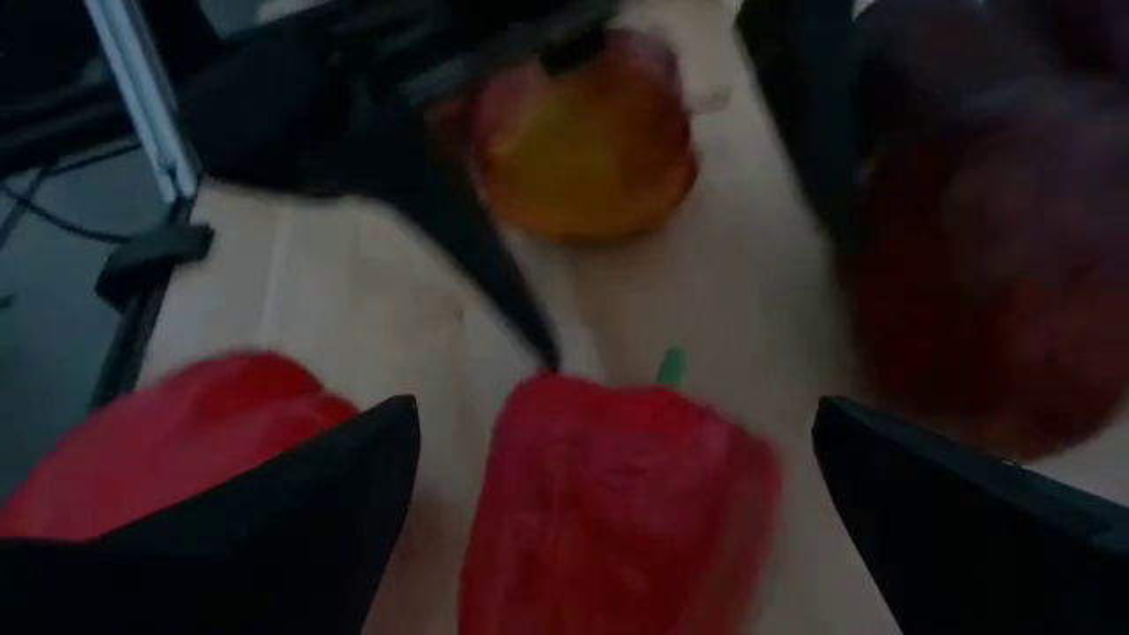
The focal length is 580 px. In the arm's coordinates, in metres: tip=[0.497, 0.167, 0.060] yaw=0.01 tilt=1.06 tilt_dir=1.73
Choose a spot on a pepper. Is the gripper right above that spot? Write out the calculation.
Pepper: at (618, 512)
Where the gripper would land: (638, 454)
Offset right in the image ≈ -0.005 m
Offset up in the image ≈ -0.011 m
Image right, in the arm's axes = (cos(yaw), sin(yaw)) = (cos(0.01), sin(0.01)) = (1.000, 0.010)
Image up, in the arm's axes = (-sin(yaw), cos(yaw)) = (-0.010, 1.000)
Move = offset right × image right + offset up × image up = -0.005 × (1.000, 0.010) + (-0.011) × (-0.010, 1.000) = (-0.005, -0.011) m
Goal = tip + move = (0.497, 0.167) + (-0.005, -0.011) = (0.492, 0.156) m
Distance to move = √((-0.005)² + (-0.011)²) = 0.012 m
Lined up (within 0.02 m)? 0.012 < 0.02, so yes
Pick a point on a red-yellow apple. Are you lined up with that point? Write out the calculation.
Red-yellow apple: at (583, 152)
Where the gripper would land: (638, 454)
Offset right in the image ≈ -0.011 m
Offset up in the image ≈ 0.110 m
Image right, in the arm's axes = (cos(yaw), sin(yaw)) = (cos(0.01), sin(0.01)) = (1.000, 0.010)
Image up, in the arm's axes = (-sin(yaw), cos(yaw)) = (-0.010, 1.000)
Move = offset right × image right + offset up × image up = -0.011 × (1.000, 0.010) + 0.110 × (-0.010, 1.000) = (-0.012, 0.110) m
Goal = tip + move = (0.497, 0.167) + (-0.012, 0.110) = (0.485, 0.277) m
Distance to move = √((-0.012)² + 0.110²) = 0.111 m
Lined up (within 0.02 m)? 0.111 ≥ 0.02, so no
